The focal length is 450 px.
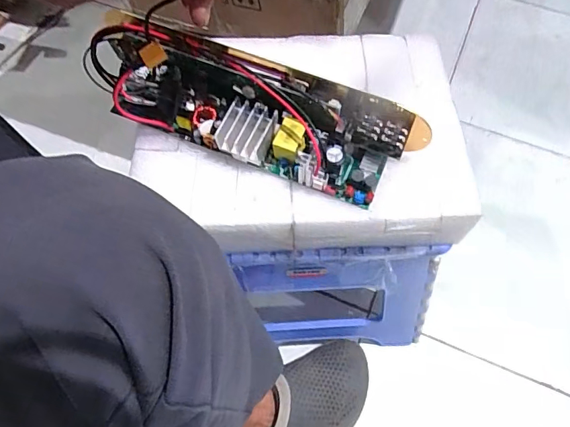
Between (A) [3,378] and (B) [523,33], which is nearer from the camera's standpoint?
(A) [3,378]

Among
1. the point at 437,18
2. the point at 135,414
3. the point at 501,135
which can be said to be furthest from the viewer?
the point at 437,18

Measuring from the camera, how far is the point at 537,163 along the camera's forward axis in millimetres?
757

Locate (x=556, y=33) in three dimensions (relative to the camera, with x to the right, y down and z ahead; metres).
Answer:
(0.555, -0.369, 0.876)

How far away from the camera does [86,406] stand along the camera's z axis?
0.172m

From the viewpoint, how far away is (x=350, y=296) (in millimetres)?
669

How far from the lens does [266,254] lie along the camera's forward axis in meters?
0.410

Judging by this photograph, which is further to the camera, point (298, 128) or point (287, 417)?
point (287, 417)

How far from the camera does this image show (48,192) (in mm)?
175

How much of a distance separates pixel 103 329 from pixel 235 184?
0.227m

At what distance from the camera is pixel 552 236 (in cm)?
69.0

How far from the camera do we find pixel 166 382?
0.193 m

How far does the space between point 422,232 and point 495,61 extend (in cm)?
66.2

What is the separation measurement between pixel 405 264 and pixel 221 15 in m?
0.504

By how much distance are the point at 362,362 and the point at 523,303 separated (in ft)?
1.020

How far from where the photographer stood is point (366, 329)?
573 millimetres

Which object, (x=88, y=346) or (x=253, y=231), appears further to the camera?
(x=253, y=231)

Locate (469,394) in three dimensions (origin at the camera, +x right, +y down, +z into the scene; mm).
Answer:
(252, 246, 614)

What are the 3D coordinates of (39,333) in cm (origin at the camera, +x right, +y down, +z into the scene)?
(-7.8, 3.8, 15.3)

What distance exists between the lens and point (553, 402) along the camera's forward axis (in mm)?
585

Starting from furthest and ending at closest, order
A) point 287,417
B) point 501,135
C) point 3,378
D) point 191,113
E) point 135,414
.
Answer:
1. point 501,135
2. point 287,417
3. point 191,113
4. point 135,414
5. point 3,378

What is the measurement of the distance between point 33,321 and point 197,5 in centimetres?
22.3

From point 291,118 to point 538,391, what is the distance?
51.0 centimetres
